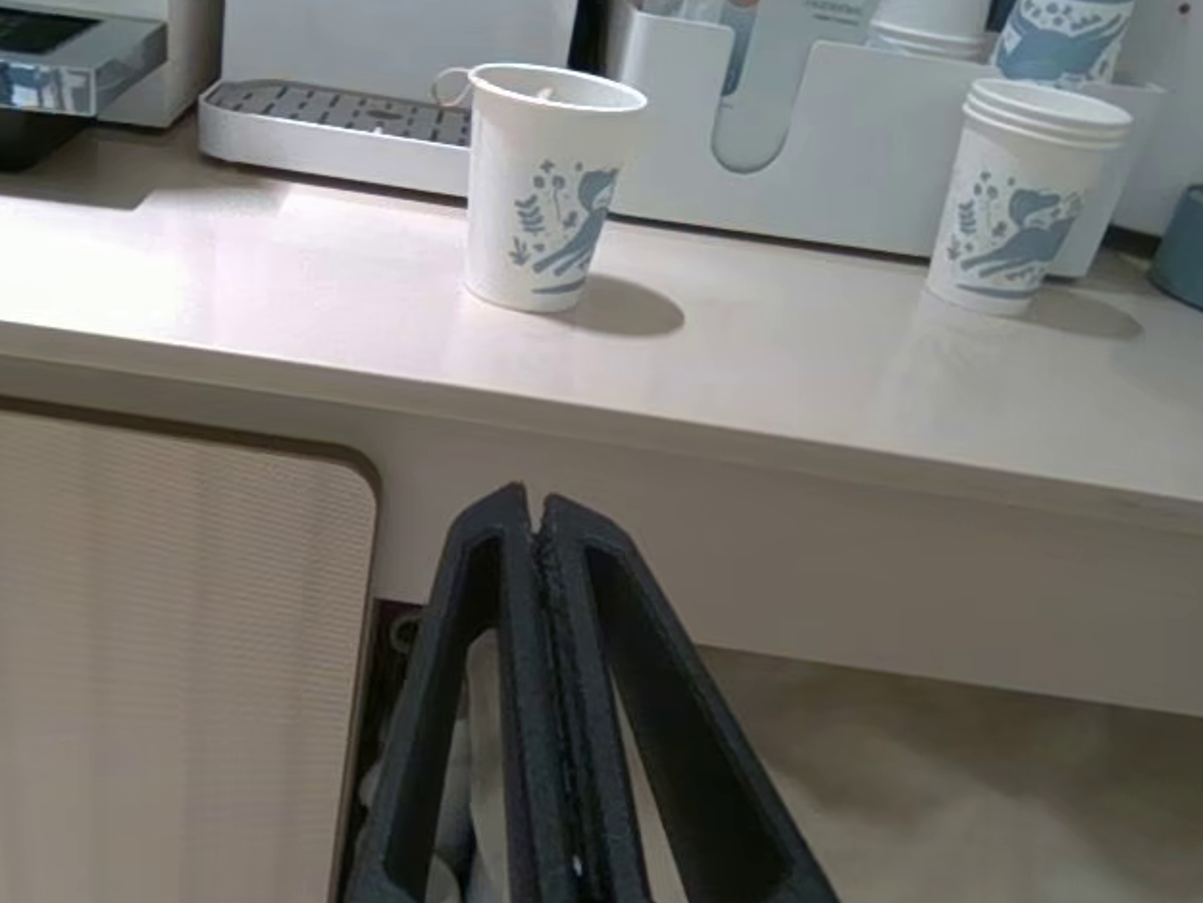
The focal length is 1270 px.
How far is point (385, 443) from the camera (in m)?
0.491
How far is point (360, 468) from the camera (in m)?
0.489
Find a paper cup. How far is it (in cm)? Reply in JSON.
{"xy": [1063, 35], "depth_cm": 63.4}
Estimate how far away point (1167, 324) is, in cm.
66.0
